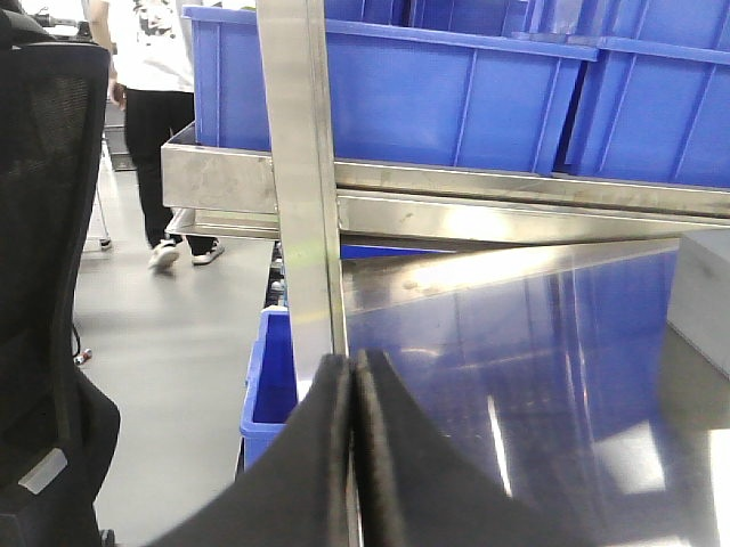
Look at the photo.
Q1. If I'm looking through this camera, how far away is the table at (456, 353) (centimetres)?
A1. Approximately 43.2 centimetres.

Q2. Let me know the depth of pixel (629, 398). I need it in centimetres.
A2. Approximately 37.6 centimetres.

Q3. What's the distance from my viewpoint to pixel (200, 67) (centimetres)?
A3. Approximately 65.5 centimetres.

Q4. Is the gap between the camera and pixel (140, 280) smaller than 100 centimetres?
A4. Nope.

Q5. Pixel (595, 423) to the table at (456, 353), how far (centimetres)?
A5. Approximately 11.0 centimetres.

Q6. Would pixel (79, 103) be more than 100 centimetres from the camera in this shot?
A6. Nope.

